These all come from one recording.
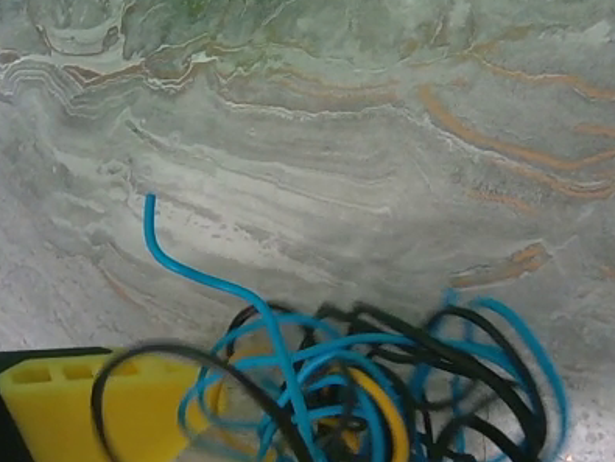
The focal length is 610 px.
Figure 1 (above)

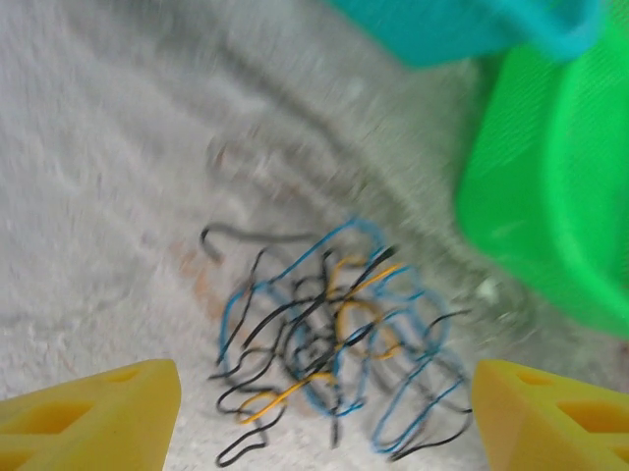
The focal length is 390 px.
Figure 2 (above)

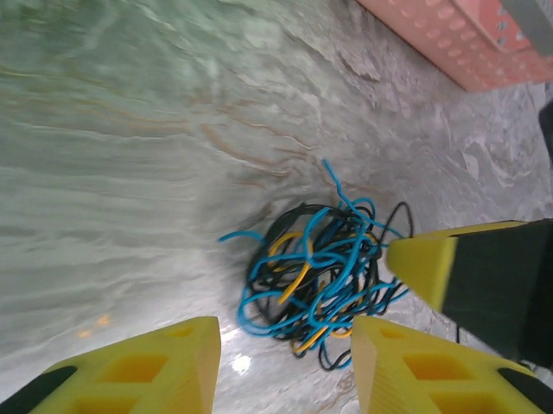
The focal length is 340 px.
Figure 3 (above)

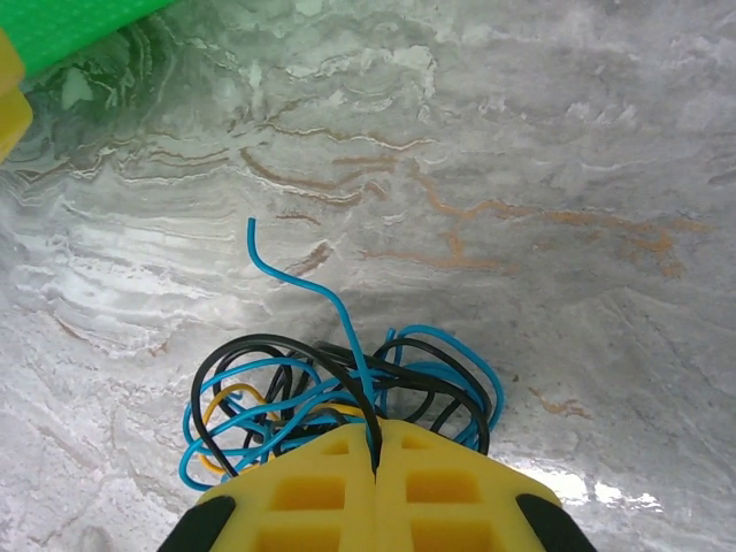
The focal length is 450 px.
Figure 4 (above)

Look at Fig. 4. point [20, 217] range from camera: 22.7 cm
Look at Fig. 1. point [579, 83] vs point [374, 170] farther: point [374, 170]
